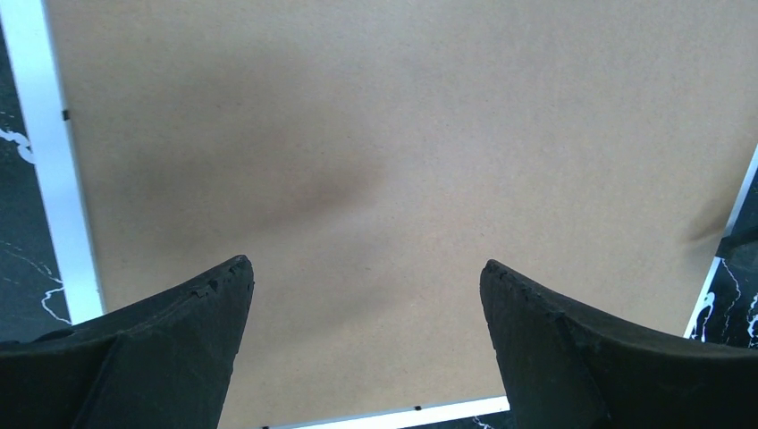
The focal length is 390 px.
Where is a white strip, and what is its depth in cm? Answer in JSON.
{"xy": [27, 58], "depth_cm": 16.2}
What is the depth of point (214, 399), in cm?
11.2
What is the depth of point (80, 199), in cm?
18.5
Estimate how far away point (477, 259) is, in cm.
25.7
